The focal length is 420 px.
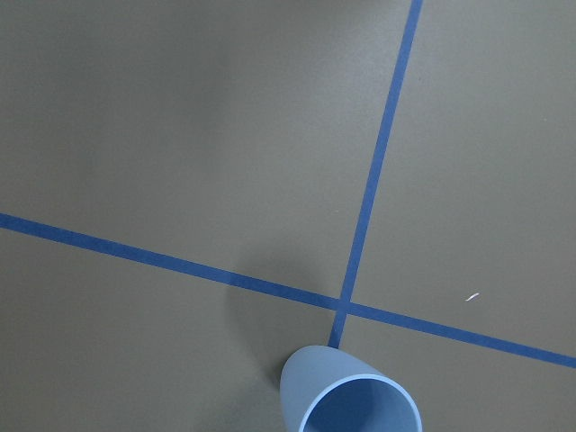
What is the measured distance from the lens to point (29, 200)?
0.990ft

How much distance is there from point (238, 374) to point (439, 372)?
18.1 centimetres

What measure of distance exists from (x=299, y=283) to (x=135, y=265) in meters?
0.129

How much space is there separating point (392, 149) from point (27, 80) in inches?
11.46

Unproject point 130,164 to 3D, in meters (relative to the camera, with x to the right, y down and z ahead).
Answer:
(-0.120, -0.041, 0.318)

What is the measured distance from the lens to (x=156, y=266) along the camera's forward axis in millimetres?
321

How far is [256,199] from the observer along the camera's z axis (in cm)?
33.9

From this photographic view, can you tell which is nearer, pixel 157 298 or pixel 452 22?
pixel 157 298

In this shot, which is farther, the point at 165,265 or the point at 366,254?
the point at 366,254

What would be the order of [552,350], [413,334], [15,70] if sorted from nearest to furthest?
[15,70], [413,334], [552,350]

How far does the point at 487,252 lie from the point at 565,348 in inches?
5.15

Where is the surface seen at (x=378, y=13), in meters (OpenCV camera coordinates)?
(0.079, -0.179, 0.366)

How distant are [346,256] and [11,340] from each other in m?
0.261

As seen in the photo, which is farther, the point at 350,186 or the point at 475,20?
the point at 475,20

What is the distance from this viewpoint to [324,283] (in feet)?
1.153

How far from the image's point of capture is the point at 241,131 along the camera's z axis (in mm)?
337

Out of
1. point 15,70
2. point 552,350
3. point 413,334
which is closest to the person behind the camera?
point 15,70

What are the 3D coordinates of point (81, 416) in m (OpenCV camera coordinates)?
(-0.153, 0.146, 0.308)

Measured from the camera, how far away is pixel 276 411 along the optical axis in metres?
0.341

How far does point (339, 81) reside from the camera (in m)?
0.357

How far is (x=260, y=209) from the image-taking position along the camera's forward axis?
34.0 cm

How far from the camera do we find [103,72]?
31.4cm

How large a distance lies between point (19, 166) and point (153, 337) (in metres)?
0.159
